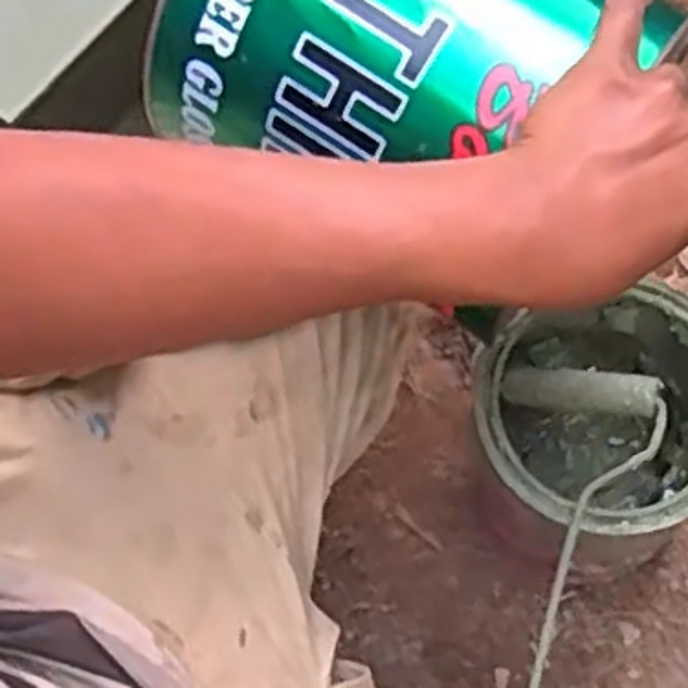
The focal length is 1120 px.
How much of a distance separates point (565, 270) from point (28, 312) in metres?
0.188

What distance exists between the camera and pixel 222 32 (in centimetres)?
50.3

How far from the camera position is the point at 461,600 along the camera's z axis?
0.795 metres

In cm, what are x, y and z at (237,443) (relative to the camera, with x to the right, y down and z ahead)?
(-5.0, 4.8, 54.7)

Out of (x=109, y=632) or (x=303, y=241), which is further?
(x=109, y=632)

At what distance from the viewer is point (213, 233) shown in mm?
381

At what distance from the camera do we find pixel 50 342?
1.236 ft

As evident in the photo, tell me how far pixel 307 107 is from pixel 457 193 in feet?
0.360

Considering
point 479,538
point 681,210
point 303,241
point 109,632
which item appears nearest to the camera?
point 303,241

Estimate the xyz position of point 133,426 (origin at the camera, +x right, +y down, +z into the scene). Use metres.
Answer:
(-0.095, 0.038, 0.525)

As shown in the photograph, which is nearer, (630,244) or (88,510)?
(630,244)

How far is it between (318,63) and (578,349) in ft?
1.115

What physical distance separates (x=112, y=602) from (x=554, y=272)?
0.787ft

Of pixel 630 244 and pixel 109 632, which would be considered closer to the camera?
pixel 630 244

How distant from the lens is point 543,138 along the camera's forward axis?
1.429 feet

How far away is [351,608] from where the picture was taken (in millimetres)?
812

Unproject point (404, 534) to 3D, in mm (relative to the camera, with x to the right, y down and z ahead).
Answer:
(45, 141, 823)

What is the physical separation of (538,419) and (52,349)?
508mm

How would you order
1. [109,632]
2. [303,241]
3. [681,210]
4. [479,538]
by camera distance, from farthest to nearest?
[479,538], [109,632], [681,210], [303,241]

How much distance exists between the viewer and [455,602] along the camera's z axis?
795 mm

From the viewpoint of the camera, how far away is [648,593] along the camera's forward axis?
79.6 centimetres

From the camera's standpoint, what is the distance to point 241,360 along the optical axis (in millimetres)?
560
